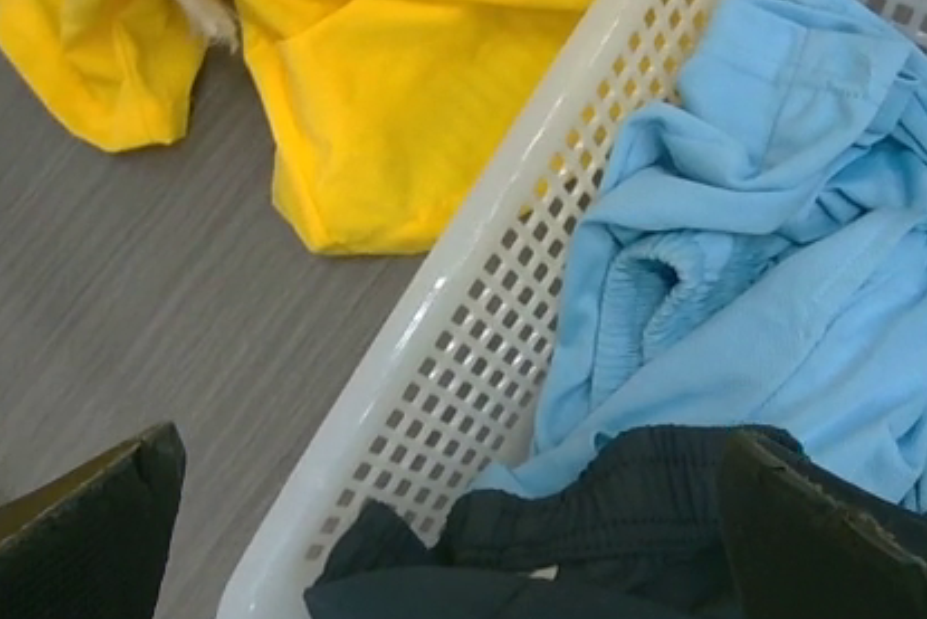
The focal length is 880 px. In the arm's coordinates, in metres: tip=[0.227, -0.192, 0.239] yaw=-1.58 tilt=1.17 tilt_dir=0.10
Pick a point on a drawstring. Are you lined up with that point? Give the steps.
Drawstring: at (211, 16)
Where the gripper would land if lowered vertically: (571, 507)
Error right in the image ≈ -0.146 m
Error up in the image ≈ 0.208 m
Image right, in the arm's axes = (cos(yaw), sin(yaw)) = (cos(-1.58), sin(-1.58)) = (-0.009, -1.000)
Image up, in the arm's axes = (-sin(yaw), cos(yaw)) = (1.000, -0.009)
Move = error right × image right + error up × image up = -0.146 × (-0.009, -1.000) + 0.208 × (1.000, -0.009) = (0.209, 0.144) m
New position = tip + move = (0.227, -0.192) + (0.209, 0.144) = (0.436, -0.048) m
Length of the move = √(0.209² + 0.144²) = 0.254 m
Lined up (within 0.02 m)? 0.254 ≥ 0.02, so no
